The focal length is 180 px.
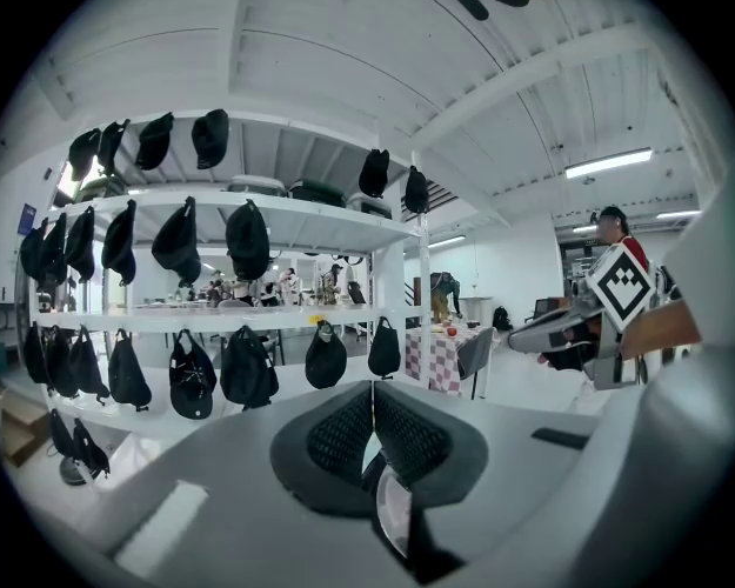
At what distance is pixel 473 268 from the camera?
12.946ft

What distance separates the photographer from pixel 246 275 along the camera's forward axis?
50.1 centimetres

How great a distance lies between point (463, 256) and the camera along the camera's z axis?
414.6cm

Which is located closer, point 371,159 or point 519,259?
point 371,159

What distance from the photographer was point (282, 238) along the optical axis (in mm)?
960

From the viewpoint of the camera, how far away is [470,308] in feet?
12.337

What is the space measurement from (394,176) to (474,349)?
1420 millimetres

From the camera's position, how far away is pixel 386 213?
3.409ft

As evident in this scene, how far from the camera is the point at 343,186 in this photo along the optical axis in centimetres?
114.6

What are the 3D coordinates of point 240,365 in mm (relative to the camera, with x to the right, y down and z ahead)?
(-387, 217, 454)

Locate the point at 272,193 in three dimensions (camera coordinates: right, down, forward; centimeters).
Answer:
(-46.4, -49.1, 73.9)

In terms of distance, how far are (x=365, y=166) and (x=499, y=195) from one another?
3.223 m

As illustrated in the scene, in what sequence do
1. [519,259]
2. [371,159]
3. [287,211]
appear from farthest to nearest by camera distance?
[519,259], [371,159], [287,211]

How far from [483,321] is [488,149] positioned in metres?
3.280

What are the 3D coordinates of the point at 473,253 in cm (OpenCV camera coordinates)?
(261.0, -100.5, 395.2)

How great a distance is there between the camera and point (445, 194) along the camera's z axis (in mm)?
3606

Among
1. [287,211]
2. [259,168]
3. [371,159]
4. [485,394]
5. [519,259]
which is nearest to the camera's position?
[287,211]

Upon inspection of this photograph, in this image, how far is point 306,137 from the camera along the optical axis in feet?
2.238

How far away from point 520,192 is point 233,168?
3.836 m

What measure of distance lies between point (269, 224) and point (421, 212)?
0.770 metres

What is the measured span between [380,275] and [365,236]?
0.449m

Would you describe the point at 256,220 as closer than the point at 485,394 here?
Yes

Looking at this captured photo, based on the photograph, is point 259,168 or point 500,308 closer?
point 259,168
